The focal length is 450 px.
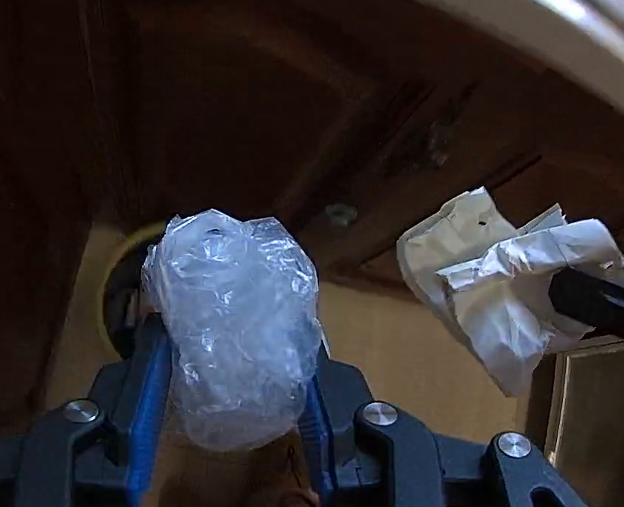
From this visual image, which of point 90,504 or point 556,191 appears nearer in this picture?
point 90,504

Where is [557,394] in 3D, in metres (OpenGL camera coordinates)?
(0.649, -0.368, -1.017)

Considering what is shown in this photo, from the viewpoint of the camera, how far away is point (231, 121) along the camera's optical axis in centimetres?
39.5

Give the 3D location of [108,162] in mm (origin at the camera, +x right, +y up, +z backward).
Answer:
(-253, 113, -520)

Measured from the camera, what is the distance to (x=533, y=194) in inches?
16.91

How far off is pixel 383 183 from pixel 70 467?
42.7 cm

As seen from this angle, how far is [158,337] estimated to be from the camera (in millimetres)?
102

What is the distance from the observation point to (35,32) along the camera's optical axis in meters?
0.269

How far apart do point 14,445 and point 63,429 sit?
0.012 m

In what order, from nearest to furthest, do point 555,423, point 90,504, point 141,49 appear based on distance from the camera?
point 90,504 < point 141,49 < point 555,423

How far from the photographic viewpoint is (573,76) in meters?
0.251

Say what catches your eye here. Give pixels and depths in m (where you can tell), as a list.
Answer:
- trash bin (118,289): 0.637 m
- brown cabinet doors (194,82): 0.340 m
- crumpled clear plastic bag (236,326)

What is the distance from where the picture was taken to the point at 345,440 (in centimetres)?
8.0

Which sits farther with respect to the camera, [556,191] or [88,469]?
[556,191]

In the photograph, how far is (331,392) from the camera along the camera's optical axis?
0.306ft

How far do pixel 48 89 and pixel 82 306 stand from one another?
0.486m

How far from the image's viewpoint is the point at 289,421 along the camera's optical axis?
0.337 feet

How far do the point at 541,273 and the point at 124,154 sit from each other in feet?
1.537
